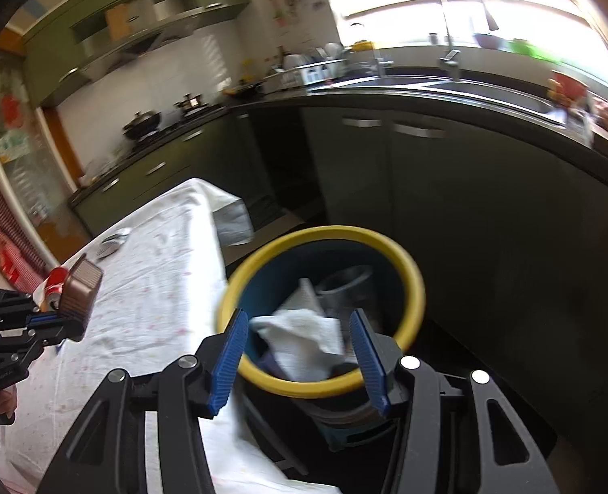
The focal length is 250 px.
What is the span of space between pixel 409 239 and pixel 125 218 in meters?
0.745

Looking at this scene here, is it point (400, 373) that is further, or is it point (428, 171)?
point (428, 171)

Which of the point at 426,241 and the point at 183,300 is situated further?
the point at 426,241

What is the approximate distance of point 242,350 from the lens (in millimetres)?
105

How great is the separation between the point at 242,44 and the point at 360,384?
243.7 cm

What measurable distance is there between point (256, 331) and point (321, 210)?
87.3 centimetres

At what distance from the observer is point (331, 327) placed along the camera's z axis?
0.268 m

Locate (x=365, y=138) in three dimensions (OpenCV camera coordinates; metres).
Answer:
(0.169, -0.295, 0.614)

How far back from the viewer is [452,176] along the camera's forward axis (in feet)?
1.443

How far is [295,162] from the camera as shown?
3.549ft

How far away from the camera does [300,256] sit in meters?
0.362

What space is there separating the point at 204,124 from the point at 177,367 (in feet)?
5.509

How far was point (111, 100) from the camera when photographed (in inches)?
49.86

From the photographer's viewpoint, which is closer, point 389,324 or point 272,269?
point 389,324

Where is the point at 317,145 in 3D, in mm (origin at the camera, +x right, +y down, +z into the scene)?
(49, -367, 847)

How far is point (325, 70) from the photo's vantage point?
3.433ft

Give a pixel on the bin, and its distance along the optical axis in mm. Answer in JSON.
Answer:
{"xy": [416, 288], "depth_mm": 234}

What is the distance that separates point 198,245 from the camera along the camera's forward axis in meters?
0.328

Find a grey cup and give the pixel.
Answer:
(349, 284)
